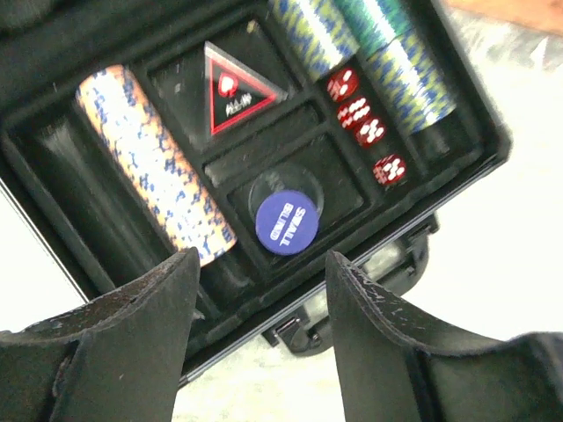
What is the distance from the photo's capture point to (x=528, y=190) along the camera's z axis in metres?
0.356

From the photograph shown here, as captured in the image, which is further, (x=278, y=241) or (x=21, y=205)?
(x=278, y=241)

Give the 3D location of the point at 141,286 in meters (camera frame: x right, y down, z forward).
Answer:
(-0.038, 0.020, 0.101)

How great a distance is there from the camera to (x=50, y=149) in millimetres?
263

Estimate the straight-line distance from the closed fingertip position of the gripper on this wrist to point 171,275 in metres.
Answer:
0.046

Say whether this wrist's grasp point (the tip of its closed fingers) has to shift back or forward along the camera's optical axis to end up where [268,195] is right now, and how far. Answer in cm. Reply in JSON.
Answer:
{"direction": "forward", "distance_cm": 14.1}

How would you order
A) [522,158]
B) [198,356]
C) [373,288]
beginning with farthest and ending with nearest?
[522,158] > [198,356] > [373,288]

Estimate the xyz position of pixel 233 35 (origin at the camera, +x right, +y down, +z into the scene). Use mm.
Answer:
(-36, -132, 285)

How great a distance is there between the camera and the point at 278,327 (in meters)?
0.270

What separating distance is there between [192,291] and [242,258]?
14.5cm

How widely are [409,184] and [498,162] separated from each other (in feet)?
0.221

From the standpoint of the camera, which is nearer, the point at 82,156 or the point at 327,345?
the point at 82,156

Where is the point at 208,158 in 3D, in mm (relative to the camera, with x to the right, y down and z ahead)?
(-53, -38, 273)

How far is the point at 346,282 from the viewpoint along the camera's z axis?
107 mm

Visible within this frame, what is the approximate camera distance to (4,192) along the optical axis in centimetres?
22.1

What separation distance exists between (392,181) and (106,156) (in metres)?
0.213

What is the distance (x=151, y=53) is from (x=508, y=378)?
27.3 cm

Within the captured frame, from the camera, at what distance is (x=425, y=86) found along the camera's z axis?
278 millimetres

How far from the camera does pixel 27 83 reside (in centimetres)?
22.1

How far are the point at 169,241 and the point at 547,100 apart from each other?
0.363 m

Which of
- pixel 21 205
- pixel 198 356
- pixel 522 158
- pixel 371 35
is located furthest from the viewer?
pixel 522 158

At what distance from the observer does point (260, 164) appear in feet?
0.939

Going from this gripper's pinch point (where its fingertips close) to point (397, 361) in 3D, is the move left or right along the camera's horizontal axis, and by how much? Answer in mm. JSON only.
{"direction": "right", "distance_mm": 27}

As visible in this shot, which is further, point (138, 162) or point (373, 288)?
point (138, 162)

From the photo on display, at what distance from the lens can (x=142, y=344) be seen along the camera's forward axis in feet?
0.286

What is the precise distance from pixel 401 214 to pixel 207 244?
0.474 feet

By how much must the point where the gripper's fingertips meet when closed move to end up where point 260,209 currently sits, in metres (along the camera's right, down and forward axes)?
(-0.007, -0.019, 0.133)
